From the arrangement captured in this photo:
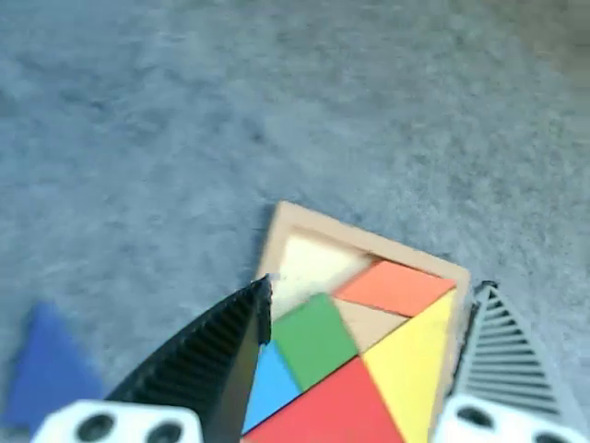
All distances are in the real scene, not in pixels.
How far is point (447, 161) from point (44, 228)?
0.710 ft

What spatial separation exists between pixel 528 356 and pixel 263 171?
0.15 m

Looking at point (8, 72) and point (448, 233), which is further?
point (448, 233)

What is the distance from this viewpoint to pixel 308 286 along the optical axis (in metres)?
0.21

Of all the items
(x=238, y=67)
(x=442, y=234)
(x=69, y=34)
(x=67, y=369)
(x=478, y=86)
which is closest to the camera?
(x=67, y=369)

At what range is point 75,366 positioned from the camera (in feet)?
0.55

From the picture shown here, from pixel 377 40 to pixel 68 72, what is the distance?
166 millimetres

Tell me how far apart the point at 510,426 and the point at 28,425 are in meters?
0.17

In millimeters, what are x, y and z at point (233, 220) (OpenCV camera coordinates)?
(-30, 0, 204)

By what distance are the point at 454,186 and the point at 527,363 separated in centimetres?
18.3

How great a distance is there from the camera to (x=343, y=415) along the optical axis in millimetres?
204

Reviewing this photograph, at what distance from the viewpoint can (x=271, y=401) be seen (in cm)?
19.3

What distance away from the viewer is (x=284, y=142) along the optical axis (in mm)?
218

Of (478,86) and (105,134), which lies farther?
(478,86)

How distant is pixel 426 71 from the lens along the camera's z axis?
256mm

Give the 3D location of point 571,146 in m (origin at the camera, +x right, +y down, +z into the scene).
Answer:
(0.195, -0.052, 0.293)

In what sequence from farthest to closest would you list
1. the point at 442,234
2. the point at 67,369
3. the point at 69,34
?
the point at 442,234 → the point at 69,34 → the point at 67,369

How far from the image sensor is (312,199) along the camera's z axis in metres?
0.22

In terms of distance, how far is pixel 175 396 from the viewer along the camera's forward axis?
0.08 m

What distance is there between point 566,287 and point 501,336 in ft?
0.75

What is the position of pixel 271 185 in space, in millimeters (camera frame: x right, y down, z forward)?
(-12, -18, 213)

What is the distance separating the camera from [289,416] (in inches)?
7.67

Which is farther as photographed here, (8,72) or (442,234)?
(442,234)
